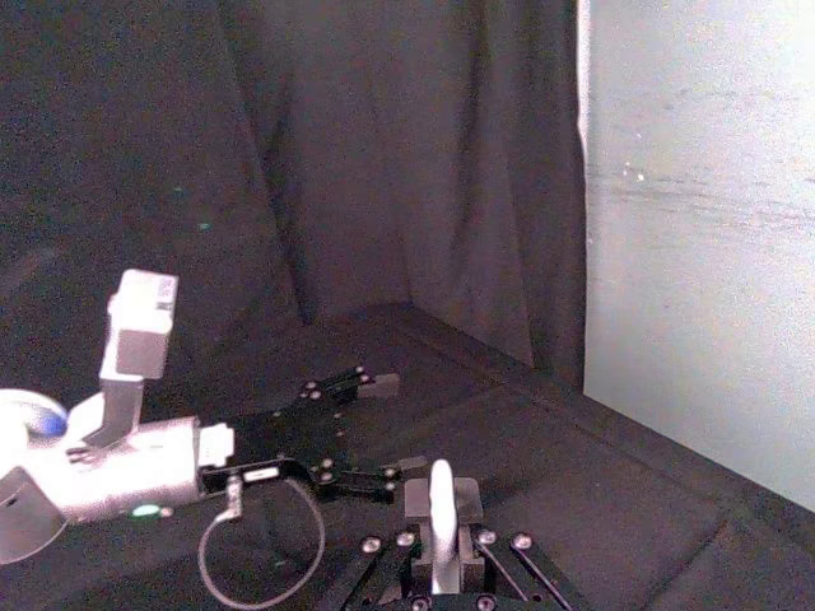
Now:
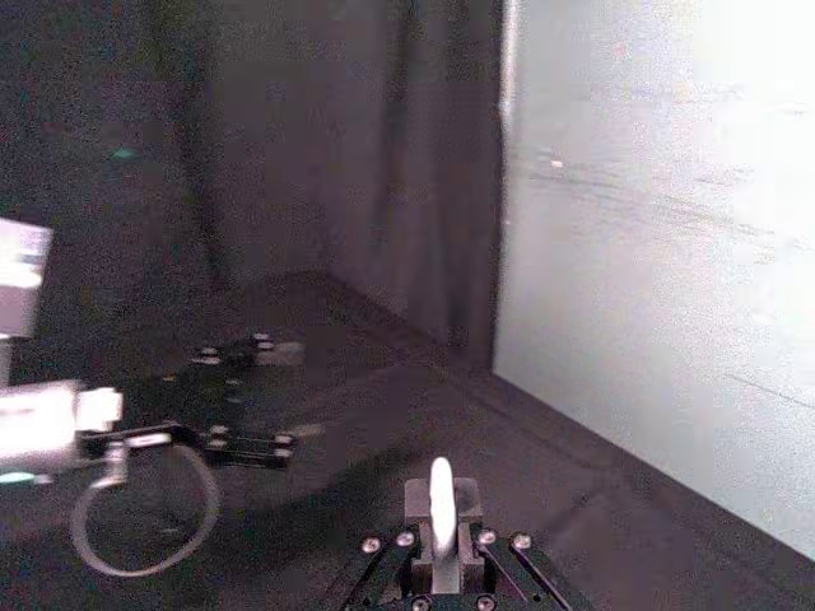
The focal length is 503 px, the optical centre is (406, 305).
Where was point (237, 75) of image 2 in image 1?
[318, 121]
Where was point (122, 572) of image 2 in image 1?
[242, 604]
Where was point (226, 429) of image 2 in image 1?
[331, 463]
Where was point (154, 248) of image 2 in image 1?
[248, 288]
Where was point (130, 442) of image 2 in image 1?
[244, 476]
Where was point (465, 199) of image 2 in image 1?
[544, 220]
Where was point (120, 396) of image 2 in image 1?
[232, 432]
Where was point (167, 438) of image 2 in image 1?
[277, 472]
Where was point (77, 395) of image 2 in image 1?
[196, 431]
